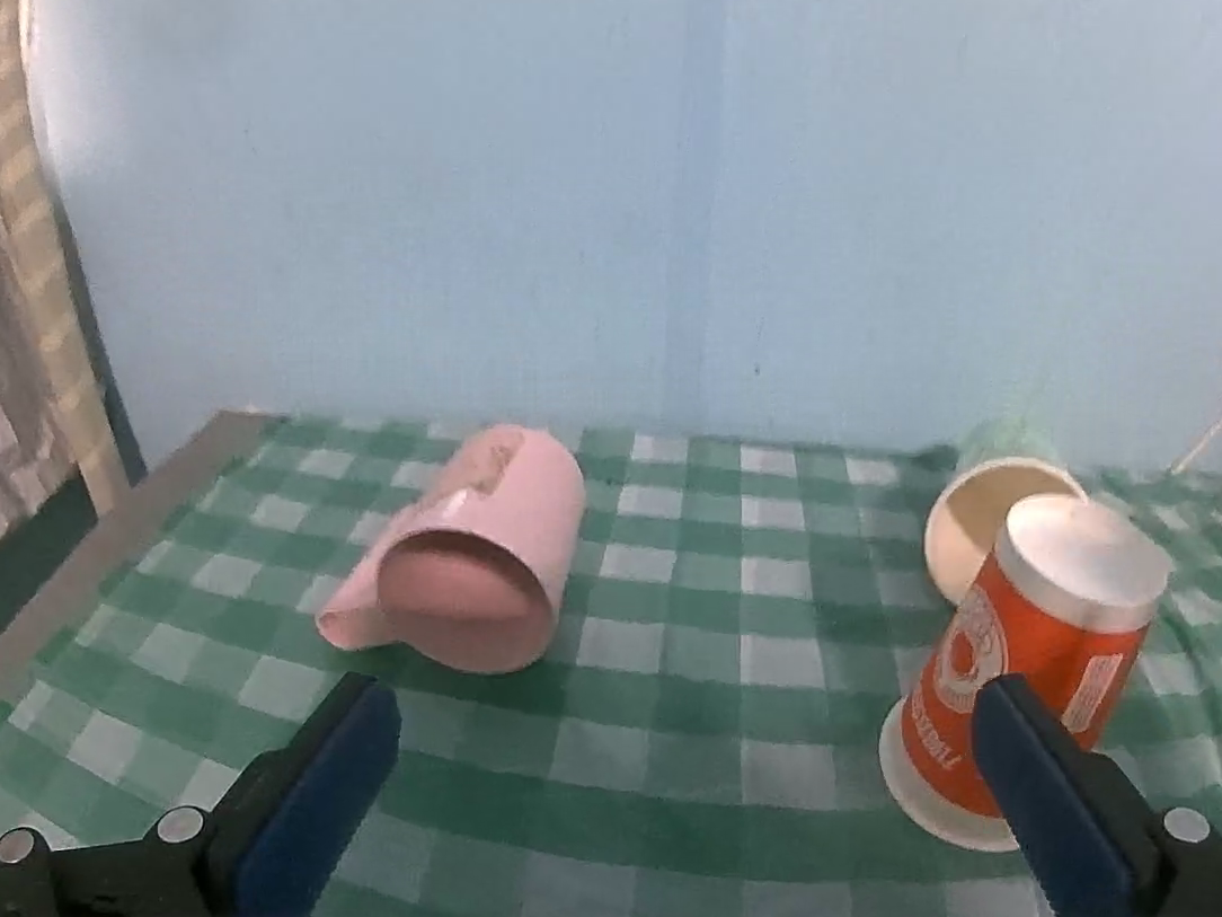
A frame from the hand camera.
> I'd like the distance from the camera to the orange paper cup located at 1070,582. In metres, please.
0.175 m
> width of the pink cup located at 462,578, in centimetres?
7.4 cm
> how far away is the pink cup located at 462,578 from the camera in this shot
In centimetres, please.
26.4 cm
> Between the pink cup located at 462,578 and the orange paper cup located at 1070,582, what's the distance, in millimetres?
218 mm
